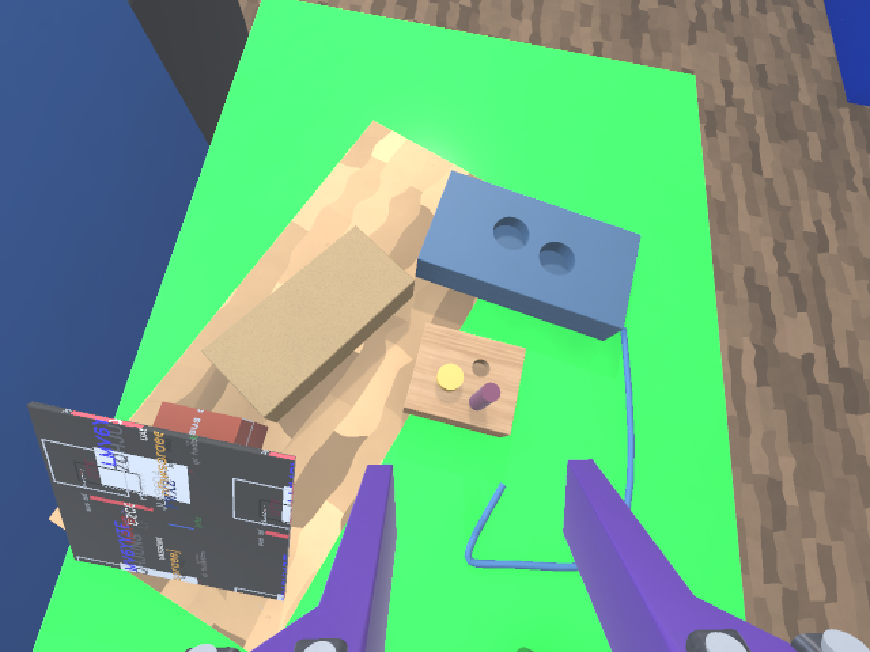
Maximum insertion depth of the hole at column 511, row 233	1.6 cm
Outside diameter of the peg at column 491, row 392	1.5 cm
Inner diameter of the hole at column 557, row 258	3.7 cm
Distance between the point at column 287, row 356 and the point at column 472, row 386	16.3 cm
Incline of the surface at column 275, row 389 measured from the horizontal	0°
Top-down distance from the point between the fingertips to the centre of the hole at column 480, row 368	10.8 cm
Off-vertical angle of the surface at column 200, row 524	43°
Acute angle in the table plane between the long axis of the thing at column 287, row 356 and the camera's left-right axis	46°
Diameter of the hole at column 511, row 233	3.7 cm
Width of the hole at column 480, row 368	1.7 cm
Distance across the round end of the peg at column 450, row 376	2.3 cm
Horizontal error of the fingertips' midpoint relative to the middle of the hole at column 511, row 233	24.8 cm
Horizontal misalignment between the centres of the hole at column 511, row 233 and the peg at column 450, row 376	16.2 cm
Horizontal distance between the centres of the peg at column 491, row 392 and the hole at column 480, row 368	3.1 cm
